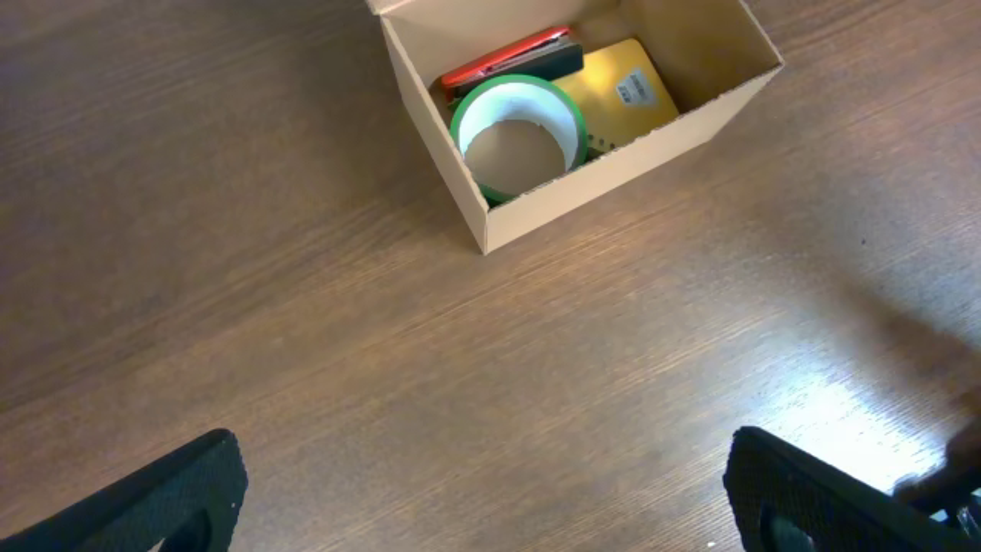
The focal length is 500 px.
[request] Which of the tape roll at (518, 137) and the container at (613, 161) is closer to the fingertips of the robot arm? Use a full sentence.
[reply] Between the tape roll at (518, 137) and the container at (613, 161), the closer to the fingers is the container.
